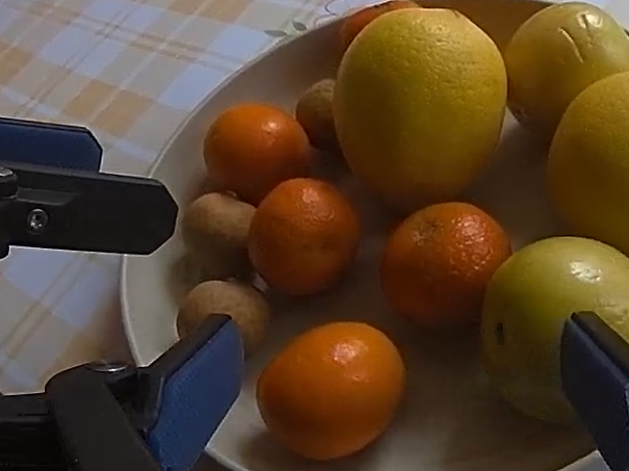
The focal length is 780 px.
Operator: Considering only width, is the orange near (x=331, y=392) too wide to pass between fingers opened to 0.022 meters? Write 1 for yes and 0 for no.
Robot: 1
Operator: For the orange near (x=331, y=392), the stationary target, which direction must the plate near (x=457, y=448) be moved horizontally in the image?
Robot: left
